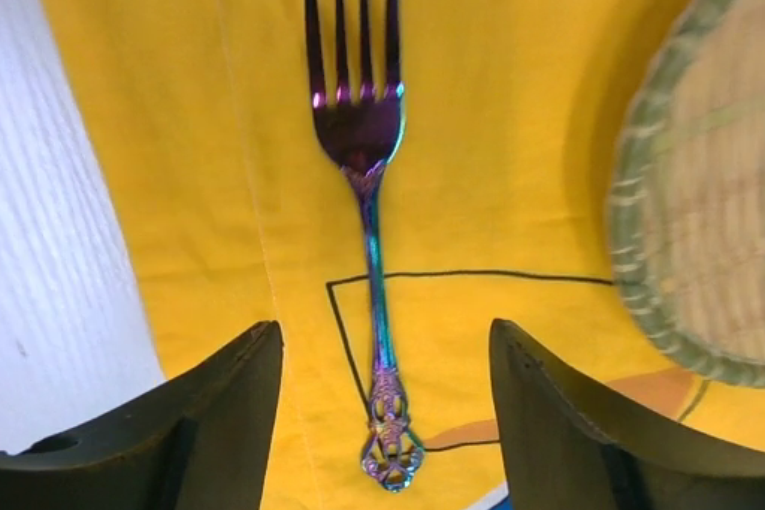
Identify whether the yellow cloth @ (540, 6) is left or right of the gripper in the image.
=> Right
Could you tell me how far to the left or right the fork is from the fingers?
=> Left: 0.7 centimetres
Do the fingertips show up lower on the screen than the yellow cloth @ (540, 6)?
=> Yes
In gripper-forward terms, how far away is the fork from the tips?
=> 5.8 centimetres
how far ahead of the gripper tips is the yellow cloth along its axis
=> 7.7 centimetres
